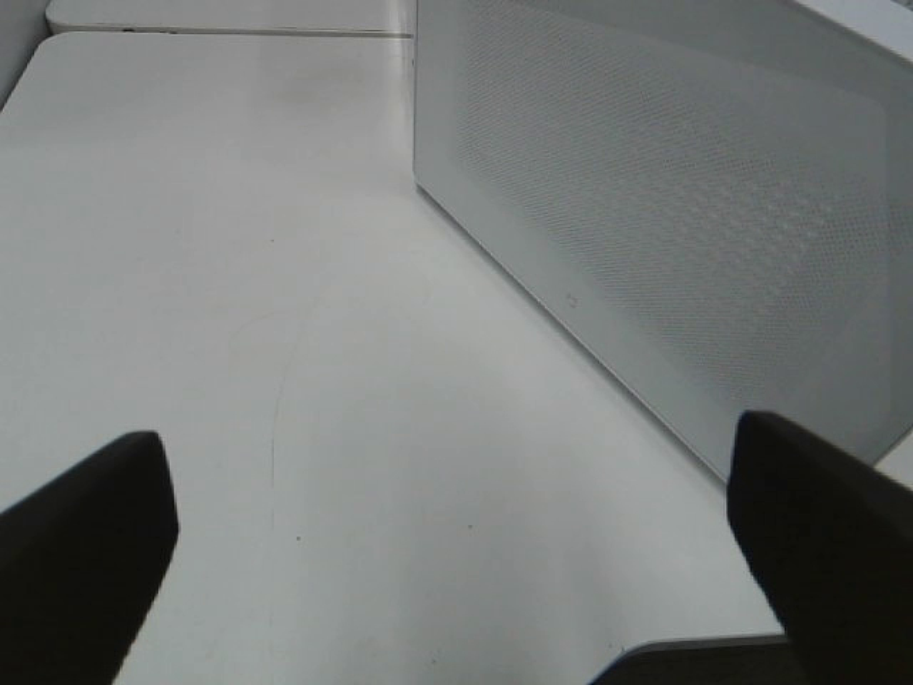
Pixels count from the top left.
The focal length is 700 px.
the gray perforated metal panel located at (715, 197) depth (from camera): 32.0 cm.
